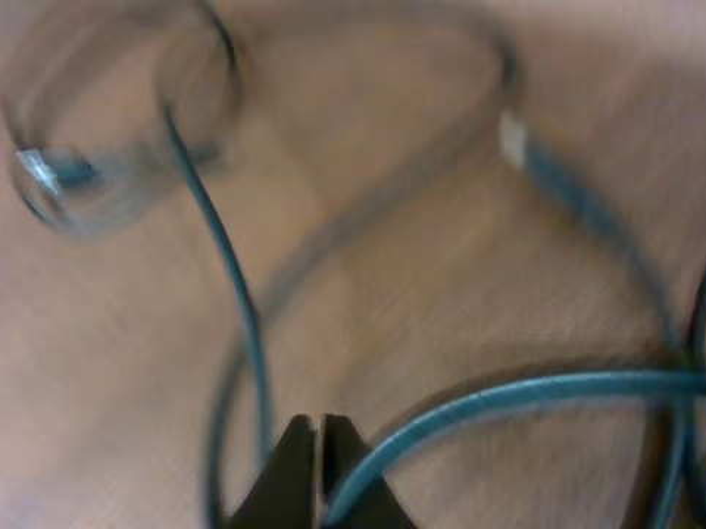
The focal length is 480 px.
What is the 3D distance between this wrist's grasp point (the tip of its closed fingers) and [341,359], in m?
0.059

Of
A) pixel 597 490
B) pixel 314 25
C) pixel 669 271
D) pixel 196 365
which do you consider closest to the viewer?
pixel 597 490

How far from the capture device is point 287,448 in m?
0.076

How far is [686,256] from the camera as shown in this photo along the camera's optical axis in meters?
0.145

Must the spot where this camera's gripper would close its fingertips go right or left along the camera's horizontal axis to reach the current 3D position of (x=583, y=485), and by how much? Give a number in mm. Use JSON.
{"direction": "right", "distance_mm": 64}

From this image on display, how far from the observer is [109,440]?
0.517 feet

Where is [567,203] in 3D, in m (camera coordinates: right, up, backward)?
(0.071, 0.020, -0.163)

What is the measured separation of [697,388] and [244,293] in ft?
0.456

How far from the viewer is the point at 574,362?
13.7 cm

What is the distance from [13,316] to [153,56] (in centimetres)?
16.7

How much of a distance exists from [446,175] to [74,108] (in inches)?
8.80

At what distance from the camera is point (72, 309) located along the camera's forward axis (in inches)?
7.51

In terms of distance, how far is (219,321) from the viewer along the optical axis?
0.171 m

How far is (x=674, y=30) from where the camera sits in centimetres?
17.7

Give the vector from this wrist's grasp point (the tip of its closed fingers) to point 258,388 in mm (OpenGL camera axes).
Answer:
(-25, -6, -60)

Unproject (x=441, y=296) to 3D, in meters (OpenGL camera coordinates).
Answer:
(0.028, -0.010, -0.157)

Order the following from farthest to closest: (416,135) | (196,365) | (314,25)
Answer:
1. (314,25)
2. (416,135)
3. (196,365)

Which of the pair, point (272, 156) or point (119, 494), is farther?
point (272, 156)

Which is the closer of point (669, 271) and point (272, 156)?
point (669, 271)

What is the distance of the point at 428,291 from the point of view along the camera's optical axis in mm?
159

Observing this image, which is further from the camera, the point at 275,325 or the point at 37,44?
the point at 37,44

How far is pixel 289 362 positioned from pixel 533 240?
0.293 feet

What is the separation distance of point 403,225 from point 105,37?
259 mm

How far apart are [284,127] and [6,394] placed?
0.521 ft

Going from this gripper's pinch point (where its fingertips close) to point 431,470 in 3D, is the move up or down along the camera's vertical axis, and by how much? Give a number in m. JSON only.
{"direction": "down", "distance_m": 0.022}

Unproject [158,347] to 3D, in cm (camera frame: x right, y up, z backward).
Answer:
(-7.2, -3.1, -17.2)

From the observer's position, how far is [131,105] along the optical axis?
25.4 centimetres
